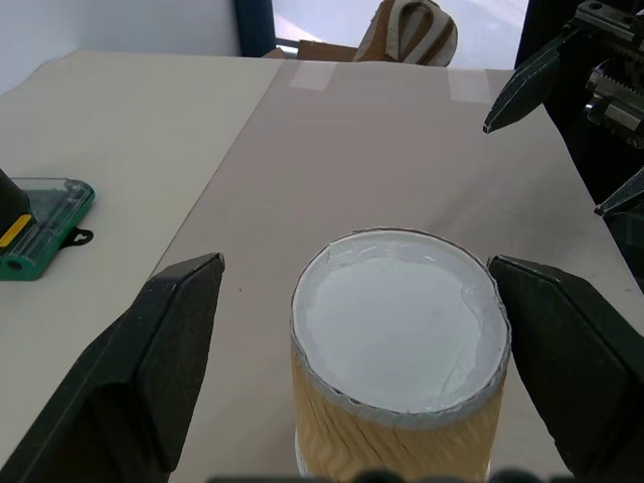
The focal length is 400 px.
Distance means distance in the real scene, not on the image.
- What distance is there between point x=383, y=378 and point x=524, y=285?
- about 3.7 cm
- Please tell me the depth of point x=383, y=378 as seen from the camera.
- about 7.8 cm
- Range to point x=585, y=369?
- about 6.6 cm
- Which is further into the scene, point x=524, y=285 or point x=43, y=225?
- point x=43, y=225
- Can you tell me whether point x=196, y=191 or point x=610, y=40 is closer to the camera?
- point x=610, y=40
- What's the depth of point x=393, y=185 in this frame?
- about 40.2 cm
